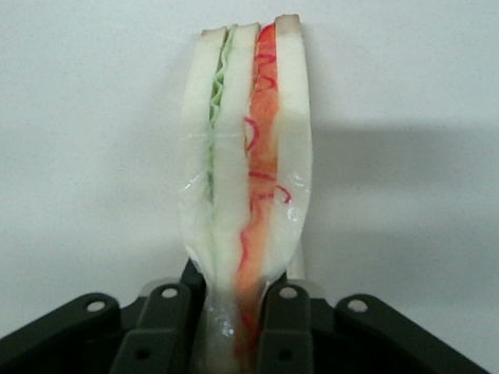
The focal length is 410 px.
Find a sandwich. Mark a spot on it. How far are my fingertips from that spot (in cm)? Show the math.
Where the fingertips would meet: pixel (242, 261), depth ≈ 16.3 cm
Sandwich: pixel (246, 157), depth ≈ 13.6 cm
Ahead = object depth - fingertip depth = 13.6 - 16.3 = -2.7 cm
Right of the fingertips ≈ 0.4 cm
Down from the fingertips ≈ -4.3 cm
Distance = sqrt(ahead^2 + right^2 + down^2) = sqrt((-2.7)^2 + 0.4^2 + (-4.3)^2) = 5.1 cm
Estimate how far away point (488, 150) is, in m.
0.201
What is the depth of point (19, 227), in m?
0.214
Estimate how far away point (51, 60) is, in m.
0.199
